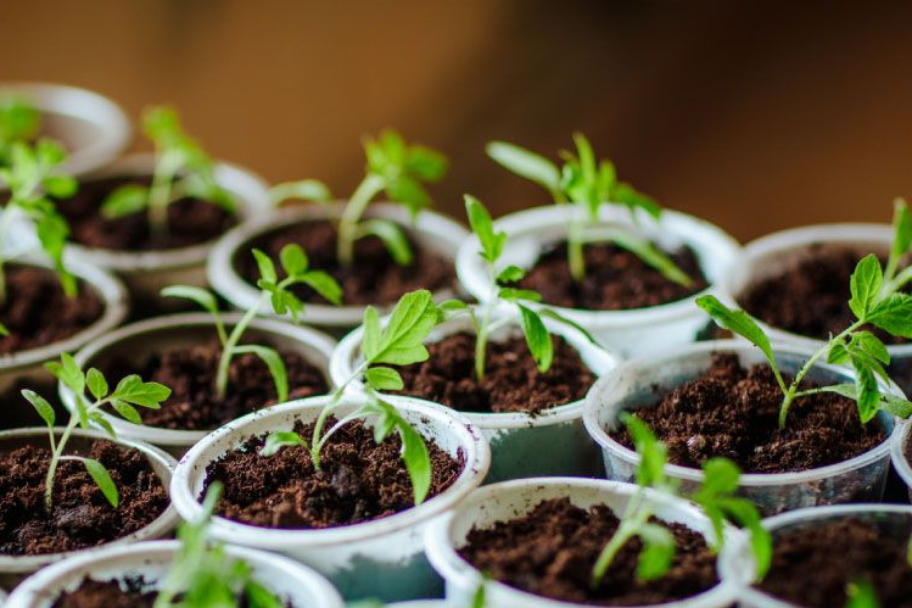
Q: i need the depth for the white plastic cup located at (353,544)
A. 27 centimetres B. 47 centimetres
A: B
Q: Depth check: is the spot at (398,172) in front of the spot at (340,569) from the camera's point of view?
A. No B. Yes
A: A
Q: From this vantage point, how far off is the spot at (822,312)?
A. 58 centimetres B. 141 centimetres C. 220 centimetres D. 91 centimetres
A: A
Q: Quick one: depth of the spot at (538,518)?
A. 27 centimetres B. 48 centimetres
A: B
